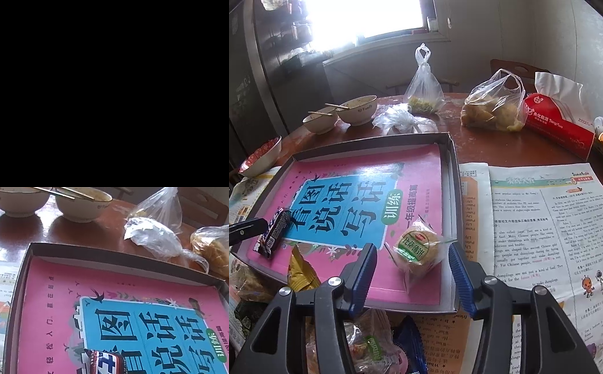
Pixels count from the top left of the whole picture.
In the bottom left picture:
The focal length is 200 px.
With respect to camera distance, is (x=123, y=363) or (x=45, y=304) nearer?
(x=123, y=363)

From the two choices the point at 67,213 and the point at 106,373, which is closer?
the point at 106,373

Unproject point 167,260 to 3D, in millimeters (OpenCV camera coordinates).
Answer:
(95, -38, 362)

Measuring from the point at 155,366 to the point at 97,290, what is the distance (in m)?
0.10

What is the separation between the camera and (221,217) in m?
1.16

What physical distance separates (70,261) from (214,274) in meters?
0.34

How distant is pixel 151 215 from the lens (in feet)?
1.52

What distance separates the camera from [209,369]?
19.4 cm

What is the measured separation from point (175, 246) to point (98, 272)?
0.16 metres

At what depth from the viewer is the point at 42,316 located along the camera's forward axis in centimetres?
17.6

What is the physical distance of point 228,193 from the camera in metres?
1.14

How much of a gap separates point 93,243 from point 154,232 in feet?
0.35

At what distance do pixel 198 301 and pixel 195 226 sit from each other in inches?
41.25

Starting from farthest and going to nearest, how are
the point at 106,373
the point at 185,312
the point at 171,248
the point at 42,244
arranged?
the point at 171,248 > the point at 185,312 > the point at 42,244 > the point at 106,373

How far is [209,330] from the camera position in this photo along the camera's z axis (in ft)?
0.81

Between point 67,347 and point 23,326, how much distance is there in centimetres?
4.3

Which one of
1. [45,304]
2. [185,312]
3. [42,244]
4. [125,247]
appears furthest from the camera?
[125,247]

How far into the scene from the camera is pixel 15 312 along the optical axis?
148 millimetres

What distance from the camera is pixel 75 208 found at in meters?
0.36

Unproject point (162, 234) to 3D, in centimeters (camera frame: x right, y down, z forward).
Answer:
(8.4, -8.3, 34.8)

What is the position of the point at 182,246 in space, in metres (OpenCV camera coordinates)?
(0.168, -0.091, 0.492)

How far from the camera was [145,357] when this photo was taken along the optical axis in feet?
0.59

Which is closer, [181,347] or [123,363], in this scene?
[123,363]
